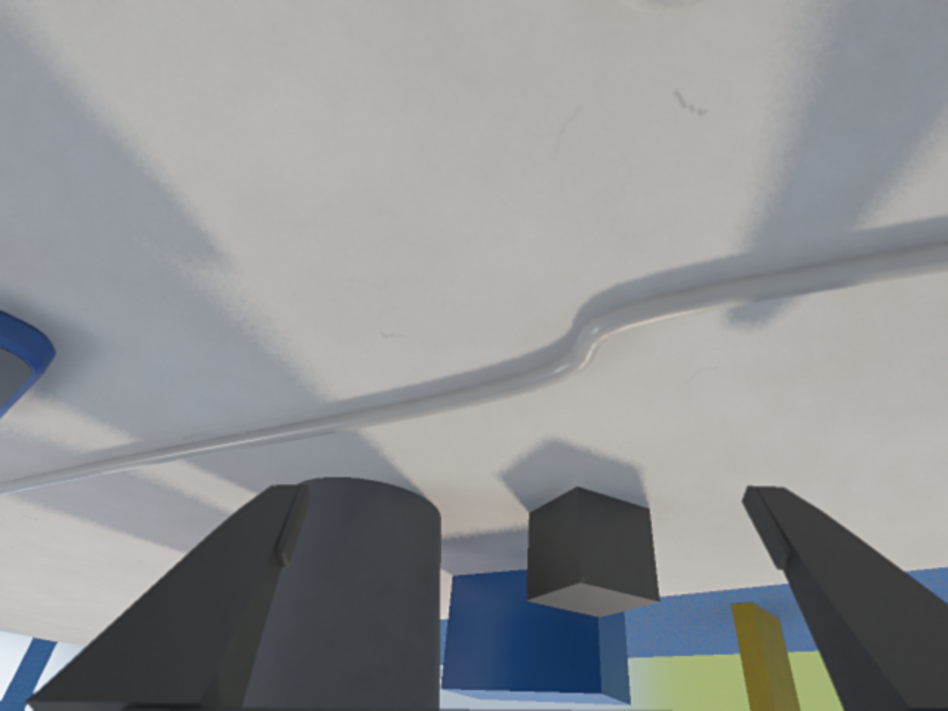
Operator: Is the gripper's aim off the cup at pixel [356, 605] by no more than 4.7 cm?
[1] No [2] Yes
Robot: 1
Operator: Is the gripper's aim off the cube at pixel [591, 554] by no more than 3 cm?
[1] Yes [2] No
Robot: 2
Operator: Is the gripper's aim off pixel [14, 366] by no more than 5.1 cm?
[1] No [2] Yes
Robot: 1
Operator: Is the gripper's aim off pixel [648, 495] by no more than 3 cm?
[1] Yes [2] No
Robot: 2
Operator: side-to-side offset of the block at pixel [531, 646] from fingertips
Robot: 13 mm right
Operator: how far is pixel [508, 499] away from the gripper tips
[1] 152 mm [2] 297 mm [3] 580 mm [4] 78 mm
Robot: 4
